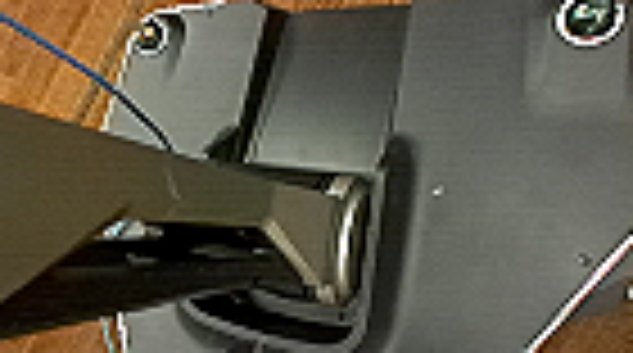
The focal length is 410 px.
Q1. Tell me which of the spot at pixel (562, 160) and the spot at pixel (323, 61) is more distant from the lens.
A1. The spot at pixel (323, 61).

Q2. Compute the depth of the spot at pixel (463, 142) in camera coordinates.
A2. Approximately 39.5 cm.

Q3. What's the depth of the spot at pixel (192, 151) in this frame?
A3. Approximately 52.6 cm.

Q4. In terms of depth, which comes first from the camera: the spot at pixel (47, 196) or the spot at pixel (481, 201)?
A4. The spot at pixel (47, 196).

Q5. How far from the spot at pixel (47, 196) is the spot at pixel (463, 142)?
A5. Approximately 34.3 cm.

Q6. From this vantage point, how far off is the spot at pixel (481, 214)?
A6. Approximately 37.6 cm.

